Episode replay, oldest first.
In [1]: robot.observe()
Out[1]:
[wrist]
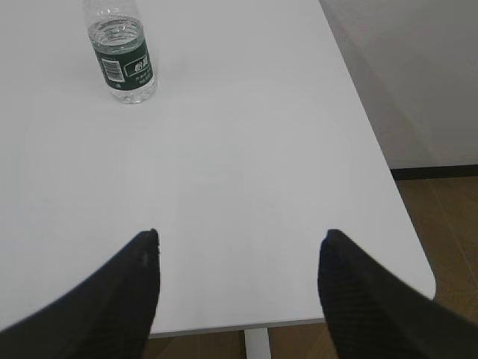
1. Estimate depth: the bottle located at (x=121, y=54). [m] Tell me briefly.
Roughly 0.407 meters from the viewpoint.
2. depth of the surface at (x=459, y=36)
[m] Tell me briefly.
Its depth is about 0.814 meters.
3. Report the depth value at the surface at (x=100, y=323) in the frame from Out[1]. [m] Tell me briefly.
The surface at (x=100, y=323) in the frame from Out[1] sits about 0.072 meters away.
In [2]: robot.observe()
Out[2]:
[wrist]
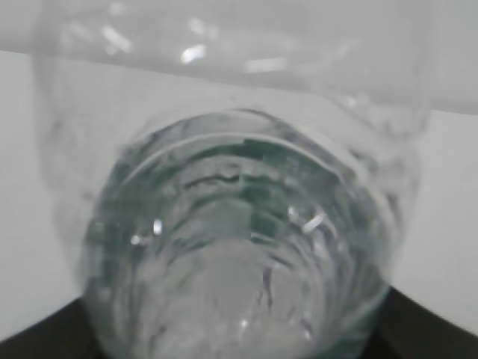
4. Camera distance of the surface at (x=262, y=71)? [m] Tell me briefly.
Roughly 0.376 meters from the viewpoint.
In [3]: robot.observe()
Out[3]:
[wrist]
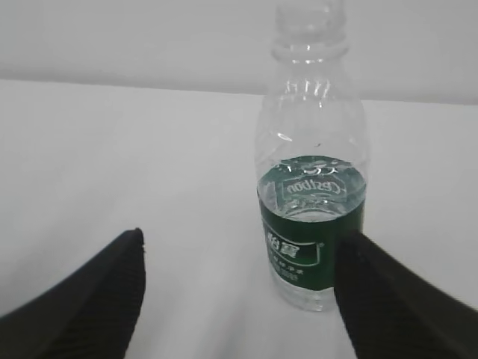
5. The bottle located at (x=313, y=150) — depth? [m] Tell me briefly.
Looks like 0.168 meters.
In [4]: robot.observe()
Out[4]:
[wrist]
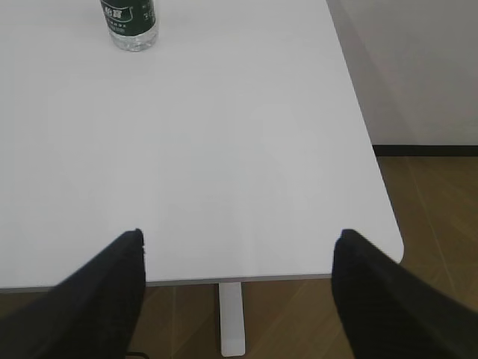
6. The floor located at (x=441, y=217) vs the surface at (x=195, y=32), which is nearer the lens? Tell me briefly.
The surface at (x=195, y=32), it seems.
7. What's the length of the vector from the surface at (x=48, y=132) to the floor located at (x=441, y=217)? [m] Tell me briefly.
Best guess: 1.213 meters.
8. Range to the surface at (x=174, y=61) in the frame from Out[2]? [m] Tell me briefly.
Approximately 0.406 meters.
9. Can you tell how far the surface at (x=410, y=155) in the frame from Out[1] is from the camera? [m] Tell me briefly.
Maybe 1.198 meters.
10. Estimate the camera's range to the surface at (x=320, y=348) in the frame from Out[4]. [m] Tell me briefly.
I'd estimate 0.943 meters.
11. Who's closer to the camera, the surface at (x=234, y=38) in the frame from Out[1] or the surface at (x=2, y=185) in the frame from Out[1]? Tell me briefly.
That's the surface at (x=2, y=185) in the frame from Out[1].
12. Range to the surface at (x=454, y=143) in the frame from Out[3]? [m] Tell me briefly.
Roughly 0.343 meters from the viewpoint.
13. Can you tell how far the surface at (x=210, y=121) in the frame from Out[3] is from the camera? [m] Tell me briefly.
0.425 meters from the camera.
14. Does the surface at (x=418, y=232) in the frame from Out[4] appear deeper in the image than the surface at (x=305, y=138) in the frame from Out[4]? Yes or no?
yes
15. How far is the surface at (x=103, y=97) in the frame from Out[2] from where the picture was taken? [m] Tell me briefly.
0.370 meters or so.
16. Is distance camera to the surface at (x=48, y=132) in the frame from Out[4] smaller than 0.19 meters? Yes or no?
no
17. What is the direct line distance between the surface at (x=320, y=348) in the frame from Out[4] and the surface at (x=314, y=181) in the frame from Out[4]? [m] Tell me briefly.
Looks like 0.732 meters.
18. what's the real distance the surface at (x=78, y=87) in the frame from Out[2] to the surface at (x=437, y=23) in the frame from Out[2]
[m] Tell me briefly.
They're about 0.345 meters apart.
